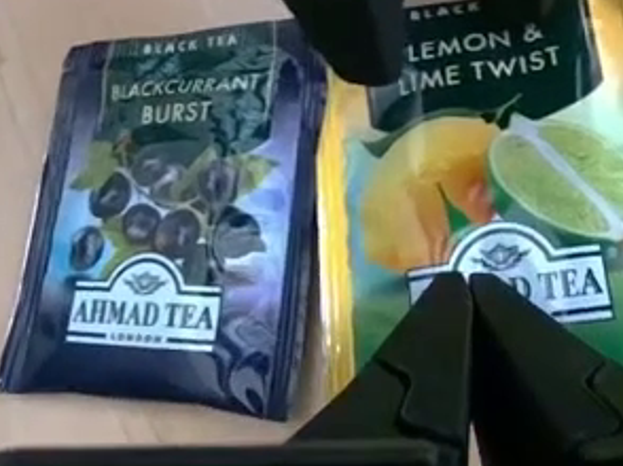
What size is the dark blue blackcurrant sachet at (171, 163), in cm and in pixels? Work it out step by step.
Real size ≈ 7.5 cm
Edges: (148, 397), (185, 34)
Size in the image = √((185 - 148)² + (397 - 34)²) = 365 px
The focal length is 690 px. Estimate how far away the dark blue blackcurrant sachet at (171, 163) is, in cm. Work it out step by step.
Distance from the camera = focal length × real size / size in the image = 690 × 7.5 / 365 = 14.2 cm
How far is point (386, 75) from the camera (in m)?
0.124
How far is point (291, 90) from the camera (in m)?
0.132
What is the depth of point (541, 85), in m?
0.118
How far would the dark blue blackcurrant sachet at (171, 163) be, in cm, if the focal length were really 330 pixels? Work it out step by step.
Distance from the camera = focal length × real size / size in the image = 330 × 7.5 / 365 = 6.8 cm
